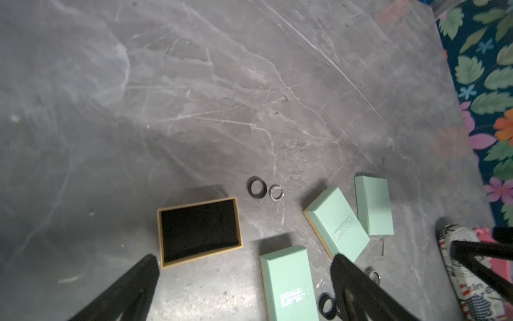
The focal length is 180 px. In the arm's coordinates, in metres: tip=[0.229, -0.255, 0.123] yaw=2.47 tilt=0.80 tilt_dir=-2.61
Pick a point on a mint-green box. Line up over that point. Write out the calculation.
Mint-green box: at (330, 214)
Spot straight below the gripper: (214, 239)
Error right in the picture ≈ 0.138 m
Error up in the picture ≈ 0.023 m
Picture right, in the arm's axes = (cos(yaw), sin(yaw)) = (cos(2.47), sin(2.47)) = (-0.783, 0.622)
Picture up, in the arm's axes = (-sin(yaw), cos(yaw)) = (-0.622, -0.783)
Move = error right × picture right + error up × picture up = 0.138 × (-0.783, 0.622) + 0.023 × (-0.622, -0.783) = (-0.122, 0.068) m
New position = tip + move = (0.229, -0.255) + (-0.122, 0.068) = (0.107, -0.187) m
Distance to move = √((-0.122)² + 0.068²) = 0.140 m
Lined up before the move (within 0.02 m)? 0.140 ≥ 0.02, so no
